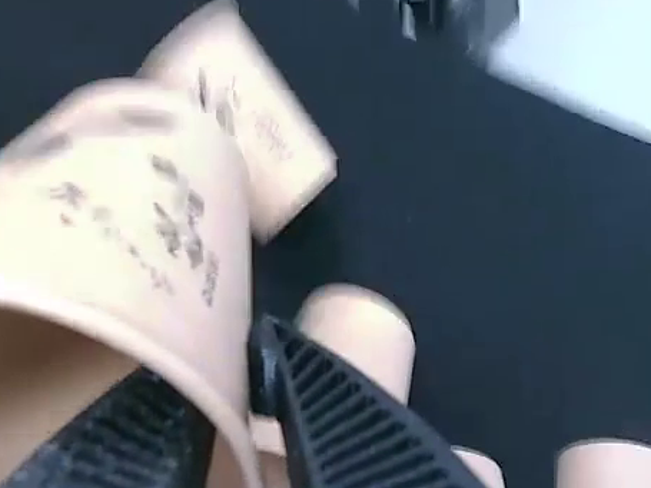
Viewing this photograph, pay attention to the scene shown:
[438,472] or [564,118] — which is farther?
[564,118]

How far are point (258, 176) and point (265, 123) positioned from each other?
0.073ft

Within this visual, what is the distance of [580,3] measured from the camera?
91.1cm

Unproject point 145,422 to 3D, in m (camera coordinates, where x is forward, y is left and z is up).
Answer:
(0.096, 0.027, -0.026)

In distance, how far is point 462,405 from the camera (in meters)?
0.313

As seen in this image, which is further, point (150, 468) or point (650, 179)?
point (650, 179)

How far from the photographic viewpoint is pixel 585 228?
39.0 centimetres

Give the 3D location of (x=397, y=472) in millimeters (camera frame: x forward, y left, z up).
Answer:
(90, -10, -31)

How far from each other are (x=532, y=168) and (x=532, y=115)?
0.137ft

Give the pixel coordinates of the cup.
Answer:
(60, 286)

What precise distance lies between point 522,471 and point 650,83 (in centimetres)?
59.4

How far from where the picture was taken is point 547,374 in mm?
338

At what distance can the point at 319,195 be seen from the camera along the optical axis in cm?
33.2

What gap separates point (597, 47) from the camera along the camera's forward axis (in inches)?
33.58

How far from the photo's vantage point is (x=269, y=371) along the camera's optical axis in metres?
0.115

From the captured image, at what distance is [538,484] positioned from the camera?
312 millimetres

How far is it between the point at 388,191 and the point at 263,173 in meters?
0.100

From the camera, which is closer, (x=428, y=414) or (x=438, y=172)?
(x=428, y=414)
